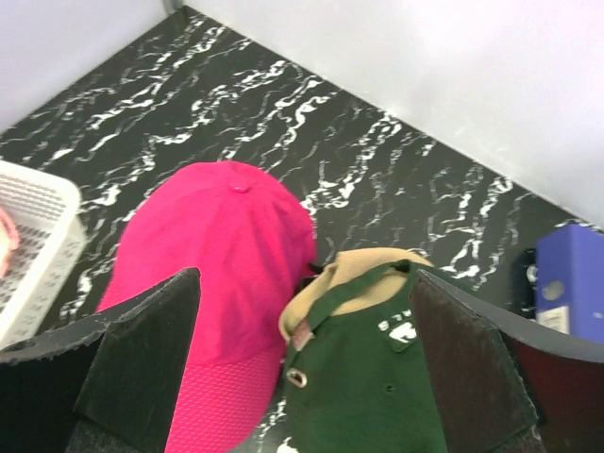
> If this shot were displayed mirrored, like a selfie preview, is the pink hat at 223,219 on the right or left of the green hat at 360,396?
right
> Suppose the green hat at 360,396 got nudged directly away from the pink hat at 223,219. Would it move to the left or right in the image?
right
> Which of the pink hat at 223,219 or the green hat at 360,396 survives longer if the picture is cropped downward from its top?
the green hat
